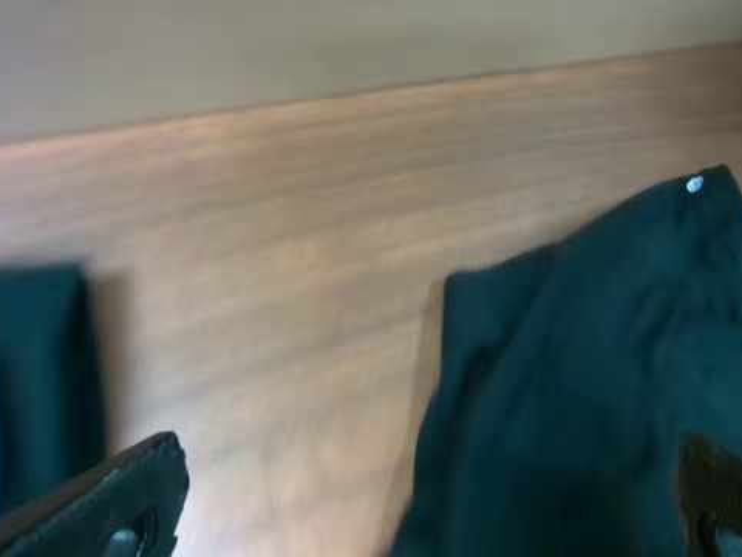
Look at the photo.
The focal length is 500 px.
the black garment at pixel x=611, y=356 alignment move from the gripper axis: right by 6 inches, down by 7 inches
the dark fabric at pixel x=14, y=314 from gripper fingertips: 12 inches
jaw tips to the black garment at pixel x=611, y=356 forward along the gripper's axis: 11 inches
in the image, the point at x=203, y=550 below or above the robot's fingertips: below
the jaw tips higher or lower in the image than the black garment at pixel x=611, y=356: lower
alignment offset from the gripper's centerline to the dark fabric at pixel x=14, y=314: left by 9 inches, down by 3 inches
